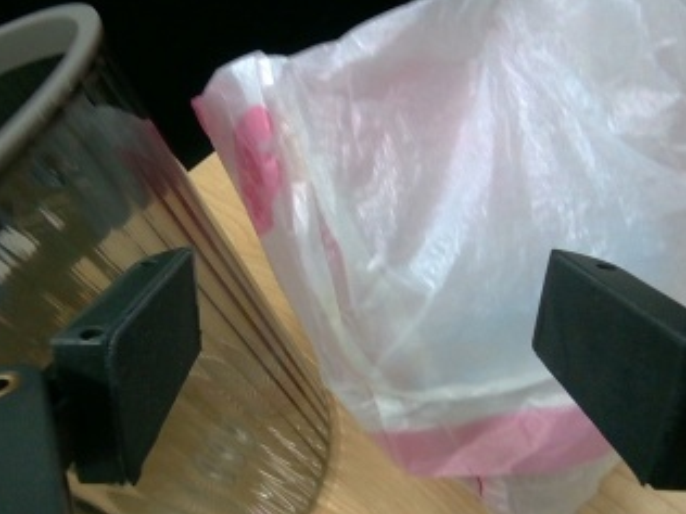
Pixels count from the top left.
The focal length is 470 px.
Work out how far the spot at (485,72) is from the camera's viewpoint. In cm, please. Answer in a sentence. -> The estimated depth of the spot at (485,72) from the camera is 20 cm.
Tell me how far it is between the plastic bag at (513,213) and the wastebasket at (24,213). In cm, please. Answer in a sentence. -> Taking depth into account, the plastic bag at (513,213) and the wastebasket at (24,213) are 17 cm apart.
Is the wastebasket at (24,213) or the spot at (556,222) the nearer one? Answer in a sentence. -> Between the wastebasket at (24,213) and the spot at (556,222), the lens is nearest to the wastebasket at (24,213).
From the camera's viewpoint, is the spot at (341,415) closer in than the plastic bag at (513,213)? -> Nope.
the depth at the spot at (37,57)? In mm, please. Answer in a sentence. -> The distance between the lens and the spot at (37,57) is 207 mm.
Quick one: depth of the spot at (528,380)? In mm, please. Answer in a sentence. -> The camera is separated from the spot at (528,380) by 192 mm.
